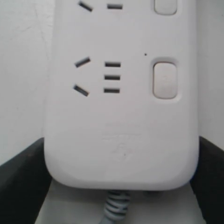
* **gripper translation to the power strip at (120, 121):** Left 0.001 m, up 0.028 m, back 0.009 m
